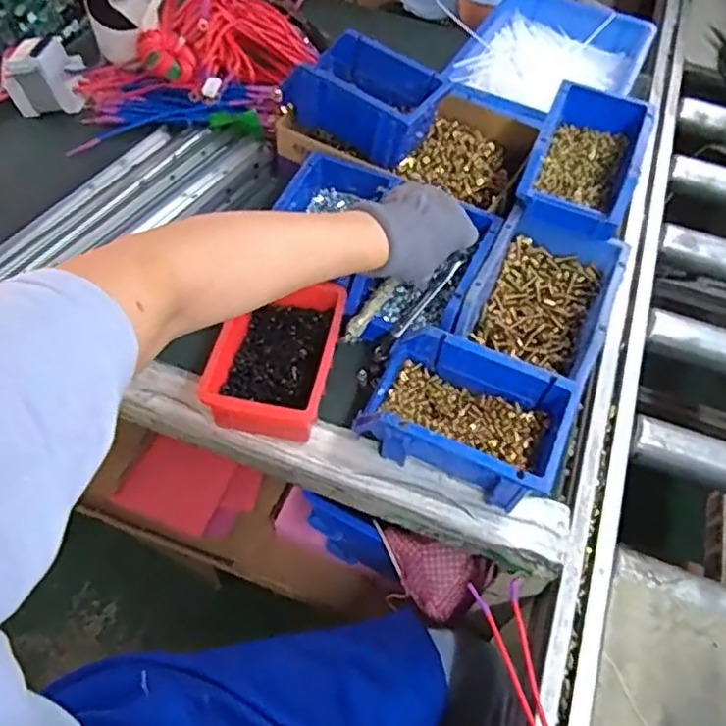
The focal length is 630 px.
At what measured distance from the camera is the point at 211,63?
0.77 metres

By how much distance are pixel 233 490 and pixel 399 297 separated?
451mm

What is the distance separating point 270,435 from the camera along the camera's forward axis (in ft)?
1.79

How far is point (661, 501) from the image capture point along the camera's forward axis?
1158 mm

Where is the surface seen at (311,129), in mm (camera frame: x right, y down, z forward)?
(-59, -267, 722)

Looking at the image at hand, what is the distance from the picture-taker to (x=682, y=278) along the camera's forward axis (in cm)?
111.6

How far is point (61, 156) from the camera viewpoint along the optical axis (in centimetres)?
73.1

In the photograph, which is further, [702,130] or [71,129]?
[702,130]

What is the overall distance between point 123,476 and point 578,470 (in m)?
0.64

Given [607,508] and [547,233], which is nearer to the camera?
[607,508]

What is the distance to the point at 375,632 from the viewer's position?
643 millimetres

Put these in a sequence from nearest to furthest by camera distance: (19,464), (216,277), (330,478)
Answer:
(19,464) → (216,277) → (330,478)

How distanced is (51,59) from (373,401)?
0.56 m

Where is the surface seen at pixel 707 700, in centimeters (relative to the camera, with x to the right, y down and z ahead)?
(26.2, 25.6, 48.0)

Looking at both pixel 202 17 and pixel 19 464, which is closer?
pixel 19 464

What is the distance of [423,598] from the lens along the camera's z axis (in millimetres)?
657

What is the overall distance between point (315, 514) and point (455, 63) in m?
0.57

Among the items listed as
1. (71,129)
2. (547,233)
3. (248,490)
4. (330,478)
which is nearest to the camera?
(330,478)

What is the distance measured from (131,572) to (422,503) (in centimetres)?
89.0

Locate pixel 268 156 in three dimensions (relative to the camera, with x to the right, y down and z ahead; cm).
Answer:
(-10.9, -23.8, 72.8)

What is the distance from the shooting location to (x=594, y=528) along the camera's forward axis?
0.56 meters

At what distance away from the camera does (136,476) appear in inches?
36.67

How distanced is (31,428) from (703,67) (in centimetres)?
115.9
